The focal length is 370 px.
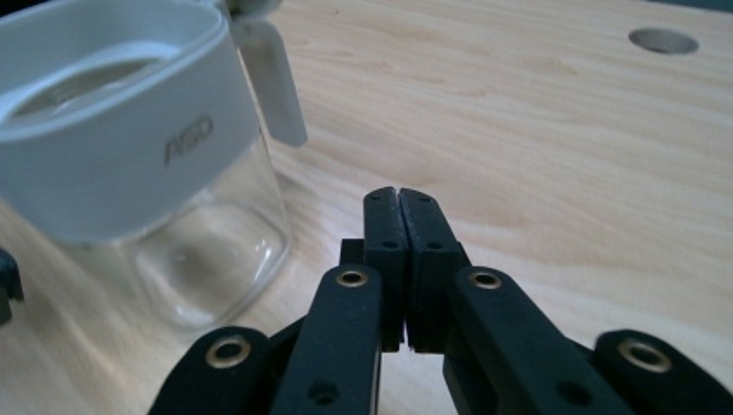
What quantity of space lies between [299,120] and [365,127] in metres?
0.070

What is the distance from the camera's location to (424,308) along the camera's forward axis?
0.257 ft

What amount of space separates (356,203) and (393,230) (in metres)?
0.118

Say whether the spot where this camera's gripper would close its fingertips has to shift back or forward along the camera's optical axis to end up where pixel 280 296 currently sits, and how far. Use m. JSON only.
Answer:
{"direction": "forward", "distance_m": 0.058}

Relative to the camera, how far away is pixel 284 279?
174 millimetres

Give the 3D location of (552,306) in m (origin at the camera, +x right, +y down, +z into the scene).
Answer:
(0.080, 0.042, 0.157)

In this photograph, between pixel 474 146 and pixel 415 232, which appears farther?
pixel 474 146

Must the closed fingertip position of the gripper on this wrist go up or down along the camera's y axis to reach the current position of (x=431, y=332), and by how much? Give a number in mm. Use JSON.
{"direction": "down", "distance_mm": 23}

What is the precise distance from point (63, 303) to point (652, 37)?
1.474ft

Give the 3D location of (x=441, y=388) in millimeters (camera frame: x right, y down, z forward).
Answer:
(30, 67, 138)

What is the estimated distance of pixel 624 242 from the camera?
176 mm

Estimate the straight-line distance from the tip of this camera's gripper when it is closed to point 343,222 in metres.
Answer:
0.087

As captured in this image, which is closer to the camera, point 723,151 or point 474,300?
point 474,300

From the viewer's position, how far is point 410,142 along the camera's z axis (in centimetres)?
23.4

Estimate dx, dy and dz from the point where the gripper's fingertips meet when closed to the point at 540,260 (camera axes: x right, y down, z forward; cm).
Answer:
(7.4, 2.1, 6.2)

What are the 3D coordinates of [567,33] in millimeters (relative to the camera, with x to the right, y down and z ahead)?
(180, -153, 324)

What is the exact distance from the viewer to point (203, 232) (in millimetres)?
194

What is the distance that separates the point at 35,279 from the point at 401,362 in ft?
0.593

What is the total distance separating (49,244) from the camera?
0.195 m

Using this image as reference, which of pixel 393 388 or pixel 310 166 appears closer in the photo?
pixel 393 388

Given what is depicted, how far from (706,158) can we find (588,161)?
0.065 metres

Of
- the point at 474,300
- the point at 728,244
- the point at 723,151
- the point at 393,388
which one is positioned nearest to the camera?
the point at 474,300

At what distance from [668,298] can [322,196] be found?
0.166 metres

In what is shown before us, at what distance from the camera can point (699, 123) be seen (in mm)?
231

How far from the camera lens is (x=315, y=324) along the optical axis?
0.060 m

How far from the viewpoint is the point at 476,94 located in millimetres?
267

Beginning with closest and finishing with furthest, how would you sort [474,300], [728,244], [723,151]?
[474,300] < [728,244] < [723,151]
